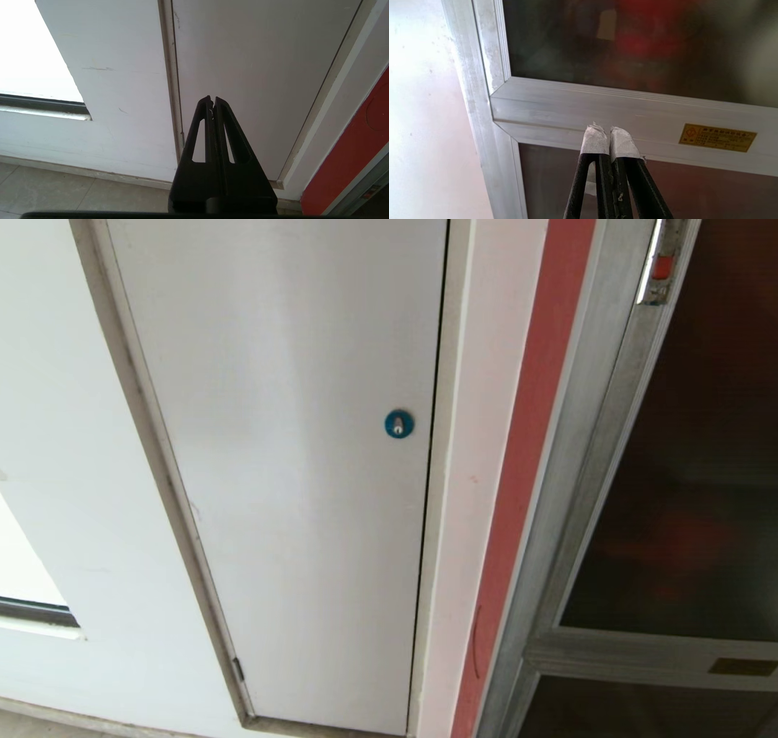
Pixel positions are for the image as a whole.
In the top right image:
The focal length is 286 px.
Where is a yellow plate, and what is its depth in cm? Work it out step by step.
Location: (717, 137)
Edges: (682, 133), (752, 142)
Size in the image = sqrt((752 - 682)**2 + (142 - 133)**2) = 71 px
True size ~ 9.0 cm
Distance = focal length * true size / size in the image = 286 * 9.0 / 71 = 36.3 cm
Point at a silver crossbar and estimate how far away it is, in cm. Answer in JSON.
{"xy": [652, 119], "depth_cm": 36.8}
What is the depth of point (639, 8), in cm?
29.2
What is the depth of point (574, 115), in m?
0.380
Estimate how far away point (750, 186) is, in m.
0.415
